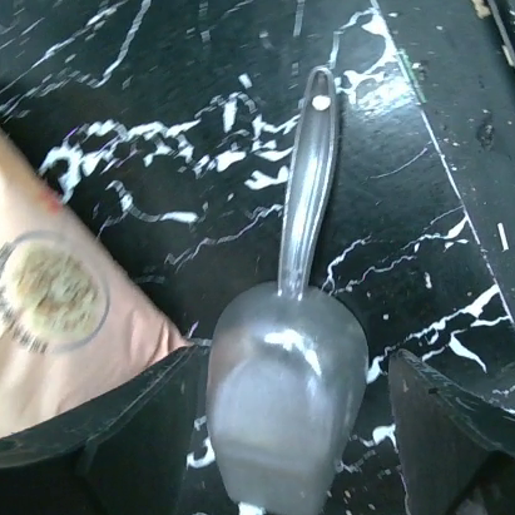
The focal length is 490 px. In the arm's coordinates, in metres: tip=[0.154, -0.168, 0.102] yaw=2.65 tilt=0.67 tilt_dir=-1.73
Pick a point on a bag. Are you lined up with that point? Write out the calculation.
Bag: at (24, 323)
Spot straight below the gripper: (342, 298)
Error right in the picture ≈ -0.114 m
Error up in the picture ≈ -0.001 m
Picture right, in the arm's axes = (cos(yaw), sin(yaw)) = (cos(2.65), sin(2.65)) = (-0.882, 0.472)
Picture up, in the arm's axes = (-sin(yaw), cos(yaw)) = (-0.472, -0.882)
Move = error right × picture right + error up × picture up = -0.114 × (-0.882, 0.472) + (-0.001) × (-0.472, -0.882) = (0.101, -0.053) m
Target = tip + move = (0.154, -0.168) + (0.101, -0.053) = (0.255, -0.221) m
Distance to move = √(0.101² + (-0.053)²) = 0.114 m
Lined up (within 0.02 m)? 0.114 ≥ 0.02, so no
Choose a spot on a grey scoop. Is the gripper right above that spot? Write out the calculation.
Grey scoop: at (288, 357)
Spot straight below the gripper: (342, 298)
Error right in the picture ≈ -0.018 m
Error up in the picture ≈ -0.020 m
Picture right, in the arm's axes = (cos(yaw), sin(yaw)) = (cos(2.65), sin(2.65)) = (-0.882, 0.472)
Picture up, in the arm's axes = (-sin(yaw), cos(yaw)) = (-0.472, -0.882)
Move = error right × picture right + error up × picture up = -0.018 × (-0.882, 0.472) + (-0.020) × (-0.472, -0.882) = (0.025, 0.009) m
Target = tip + move = (0.154, -0.168) + (0.025, 0.009) = (0.179, -0.159) m
Distance to move = √(0.025² + 0.009²) = 0.027 m
Lined up (within 0.02 m)? 0.027 ≥ 0.02, so no
